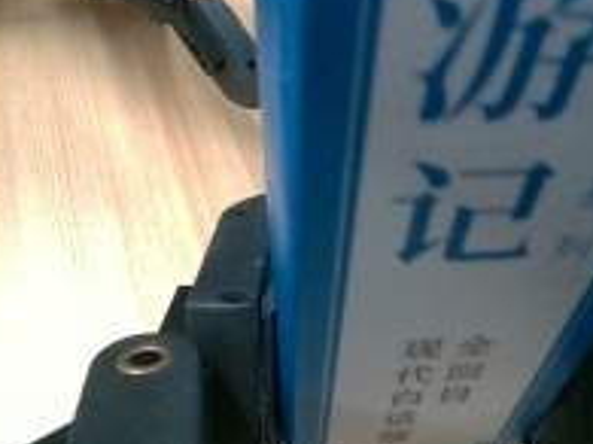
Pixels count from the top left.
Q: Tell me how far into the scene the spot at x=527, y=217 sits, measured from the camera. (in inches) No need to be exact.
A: 2
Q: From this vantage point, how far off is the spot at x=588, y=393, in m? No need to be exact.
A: 0.08
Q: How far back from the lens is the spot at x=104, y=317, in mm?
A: 226
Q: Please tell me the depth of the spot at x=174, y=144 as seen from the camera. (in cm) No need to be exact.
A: 28
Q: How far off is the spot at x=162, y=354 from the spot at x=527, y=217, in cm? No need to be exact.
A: 4
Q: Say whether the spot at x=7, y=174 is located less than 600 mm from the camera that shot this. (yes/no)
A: Yes.
